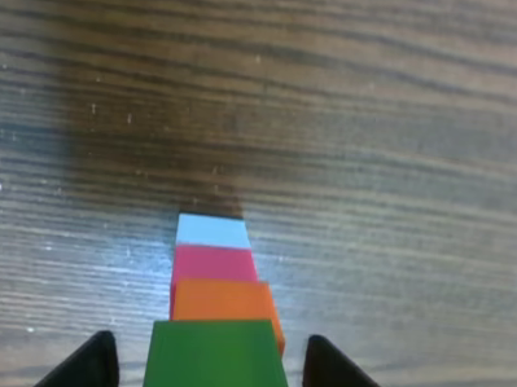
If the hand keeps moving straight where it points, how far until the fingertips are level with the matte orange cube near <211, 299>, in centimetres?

about 1.4 cm

